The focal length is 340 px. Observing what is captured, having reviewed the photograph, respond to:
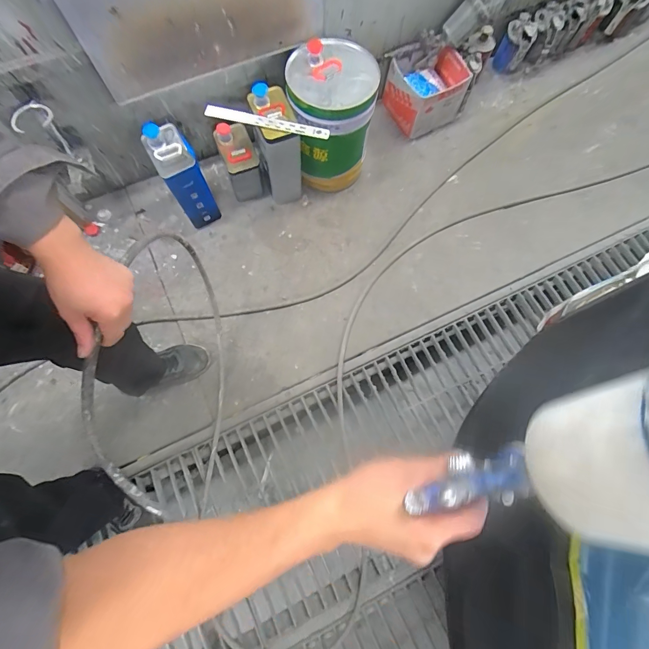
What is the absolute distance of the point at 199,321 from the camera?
1140 millimetres

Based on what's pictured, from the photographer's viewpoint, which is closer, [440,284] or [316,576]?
[316,576]

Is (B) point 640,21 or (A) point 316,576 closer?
(A) point 316,576

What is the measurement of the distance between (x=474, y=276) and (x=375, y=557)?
36.92 inches

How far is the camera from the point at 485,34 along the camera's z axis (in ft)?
4.18

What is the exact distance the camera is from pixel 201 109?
1.16m

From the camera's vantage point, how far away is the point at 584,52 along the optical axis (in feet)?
5.22

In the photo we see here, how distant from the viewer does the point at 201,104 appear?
3.688 feet

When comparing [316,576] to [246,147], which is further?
[246,147]

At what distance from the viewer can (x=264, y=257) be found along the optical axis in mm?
1226

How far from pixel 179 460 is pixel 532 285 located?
1.30 metres

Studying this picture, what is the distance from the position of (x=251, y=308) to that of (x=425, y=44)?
110.2 cm

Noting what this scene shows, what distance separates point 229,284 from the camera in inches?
46.53

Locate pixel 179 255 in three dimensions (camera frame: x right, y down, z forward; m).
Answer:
(-0.506, -0.241, 1.198)

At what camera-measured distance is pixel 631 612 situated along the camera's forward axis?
1.189 ft

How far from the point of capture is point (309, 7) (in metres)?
0.94

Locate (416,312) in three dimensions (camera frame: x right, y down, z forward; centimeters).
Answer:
(30.9, -4.0, 115.3)

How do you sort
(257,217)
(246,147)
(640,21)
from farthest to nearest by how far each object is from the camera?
(640,21), (257,217), (246,147)

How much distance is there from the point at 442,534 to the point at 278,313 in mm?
918

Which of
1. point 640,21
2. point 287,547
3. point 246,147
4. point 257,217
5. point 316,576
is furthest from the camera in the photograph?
point 640,21

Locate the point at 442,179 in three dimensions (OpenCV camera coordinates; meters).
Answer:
(0.453, -0.555, 1.322)

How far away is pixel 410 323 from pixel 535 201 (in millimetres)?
721

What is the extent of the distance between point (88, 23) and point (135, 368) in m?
0.83
